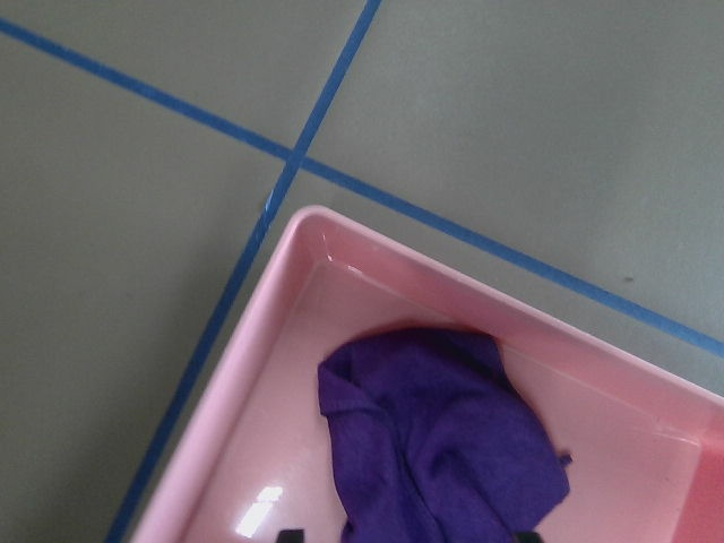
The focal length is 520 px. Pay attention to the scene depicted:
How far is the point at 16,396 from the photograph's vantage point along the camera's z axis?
1.160 ft

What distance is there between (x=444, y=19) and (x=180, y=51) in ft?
0.664

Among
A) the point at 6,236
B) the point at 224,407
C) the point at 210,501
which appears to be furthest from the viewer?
the point at 6,236

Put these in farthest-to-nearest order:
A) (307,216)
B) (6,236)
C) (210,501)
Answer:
(6,236) > (210,501) > (307,216)

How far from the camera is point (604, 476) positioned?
0.359 meters

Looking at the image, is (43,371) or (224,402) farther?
(43,371)

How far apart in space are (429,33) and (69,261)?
1.031ft

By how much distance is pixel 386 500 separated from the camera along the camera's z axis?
12.91 inches

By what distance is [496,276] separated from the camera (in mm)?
379

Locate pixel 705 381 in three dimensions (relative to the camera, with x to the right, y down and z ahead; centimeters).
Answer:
(24.5, 8.0, 37.4)

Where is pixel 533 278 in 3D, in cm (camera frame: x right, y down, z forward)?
(12.3, 0.7, 38.0)

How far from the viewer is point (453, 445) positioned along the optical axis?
0.343 m

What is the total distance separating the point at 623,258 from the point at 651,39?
0.589 ft

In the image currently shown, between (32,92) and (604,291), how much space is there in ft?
1.456

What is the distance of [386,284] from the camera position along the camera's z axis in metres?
0.367

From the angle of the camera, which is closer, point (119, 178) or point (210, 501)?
point (210, 501)

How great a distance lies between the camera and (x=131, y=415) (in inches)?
13.96

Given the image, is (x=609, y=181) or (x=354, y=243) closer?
(x=354, y=243)

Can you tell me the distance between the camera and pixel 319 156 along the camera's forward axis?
38.6 centimetres

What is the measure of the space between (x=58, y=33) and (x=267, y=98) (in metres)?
0.165

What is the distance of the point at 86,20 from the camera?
392 millimetres

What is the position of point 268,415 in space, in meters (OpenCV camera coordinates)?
(-0.064, 0.099, 0.355)

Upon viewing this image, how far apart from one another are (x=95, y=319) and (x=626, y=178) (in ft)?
1.307
